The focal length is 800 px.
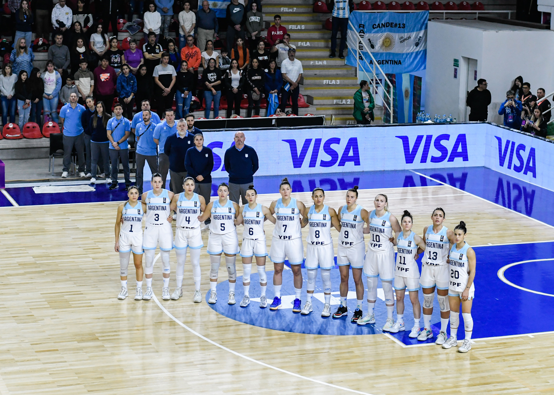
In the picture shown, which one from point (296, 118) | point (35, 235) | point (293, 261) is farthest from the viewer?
point (296, 118)

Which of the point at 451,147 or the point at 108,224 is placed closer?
the point at 108,224

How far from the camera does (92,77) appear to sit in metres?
21.5

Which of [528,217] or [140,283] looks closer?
[140,283]

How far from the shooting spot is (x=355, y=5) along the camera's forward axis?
2805cm

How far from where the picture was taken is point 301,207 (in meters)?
11.4

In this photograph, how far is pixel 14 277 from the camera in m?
12.8

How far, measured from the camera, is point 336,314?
1135cm

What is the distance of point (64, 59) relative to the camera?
2177cm

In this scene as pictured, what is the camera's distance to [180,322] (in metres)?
11.1

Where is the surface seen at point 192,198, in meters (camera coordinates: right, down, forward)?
(-1.23, 0.01, 11.62)

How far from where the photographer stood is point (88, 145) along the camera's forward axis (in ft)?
63.2

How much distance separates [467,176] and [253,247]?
35.0ft

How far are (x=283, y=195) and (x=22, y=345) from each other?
157 inches

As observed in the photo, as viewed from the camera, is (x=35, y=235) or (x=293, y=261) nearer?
(x=293, y=261)

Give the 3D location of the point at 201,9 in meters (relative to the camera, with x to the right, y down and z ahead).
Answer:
(-2.25, -5.61, 23.77)

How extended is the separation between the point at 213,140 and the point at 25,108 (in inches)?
210

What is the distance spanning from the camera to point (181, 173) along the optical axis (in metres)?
15.4

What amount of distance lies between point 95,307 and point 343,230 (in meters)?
3.80

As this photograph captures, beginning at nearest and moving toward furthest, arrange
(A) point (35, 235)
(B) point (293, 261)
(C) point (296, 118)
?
(B) point (293, 261) → (A) point (35, 235) → (C) point (296, 118)

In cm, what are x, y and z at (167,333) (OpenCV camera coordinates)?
(-148, 183, 1074)

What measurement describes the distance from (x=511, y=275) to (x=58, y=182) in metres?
11.0

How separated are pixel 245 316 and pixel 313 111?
1379cm
